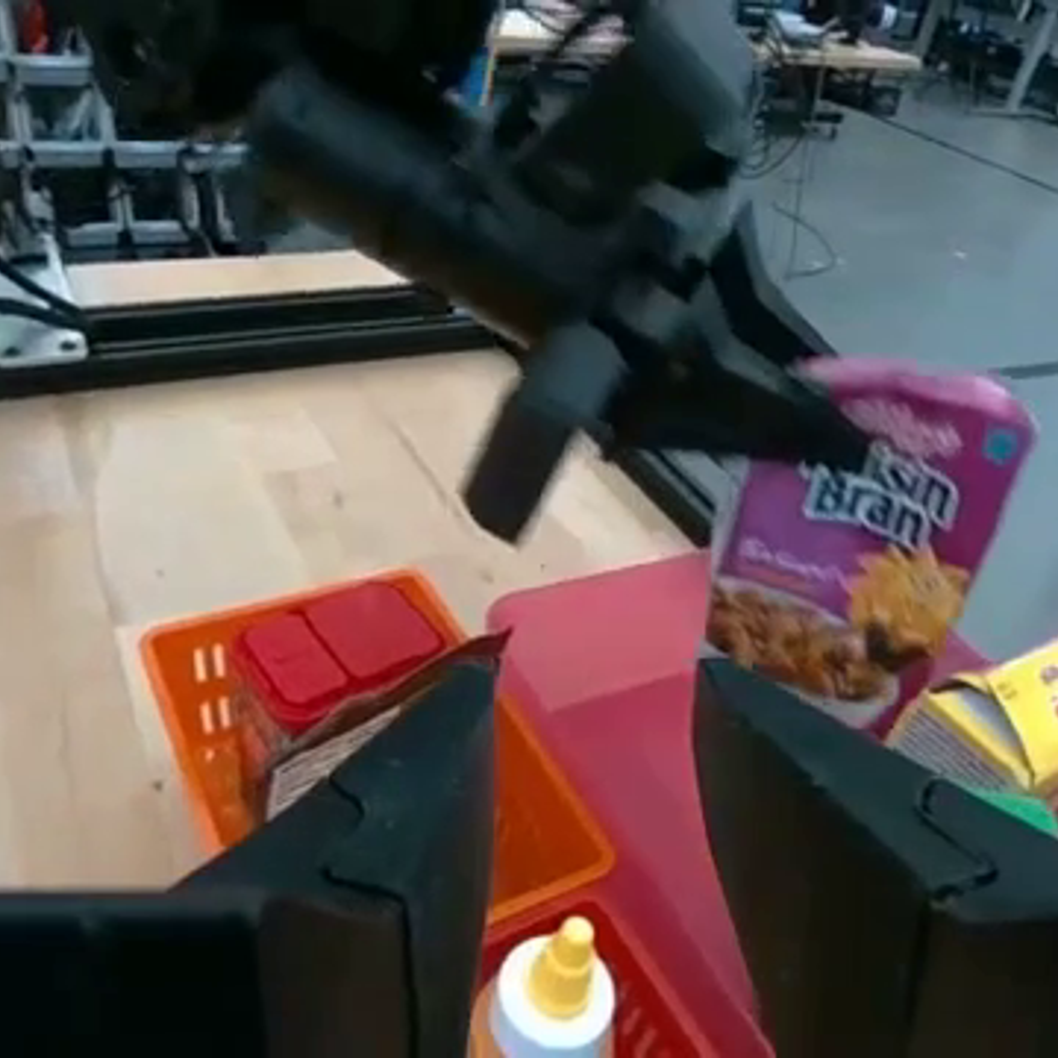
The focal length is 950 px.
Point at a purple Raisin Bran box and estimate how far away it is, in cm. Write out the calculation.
Location: (850, 548)
Edges: (747, 472), (972, 575)
Size in pixels = sqrt((972 - 747)^2 + (575 - 472)^2) = 247 px
Actual size: about 7.2 cm
Distance = focal length * actual size / size in pixels = 950 * 7.2 / 247 = 27.7 cm
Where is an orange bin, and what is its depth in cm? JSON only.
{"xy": [548, 839], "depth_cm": 31.3}
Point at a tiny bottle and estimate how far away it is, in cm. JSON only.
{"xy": [548, 997], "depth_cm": 20.8}
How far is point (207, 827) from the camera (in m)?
0.282
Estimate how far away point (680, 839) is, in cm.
36.8
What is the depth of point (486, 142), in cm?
27.5
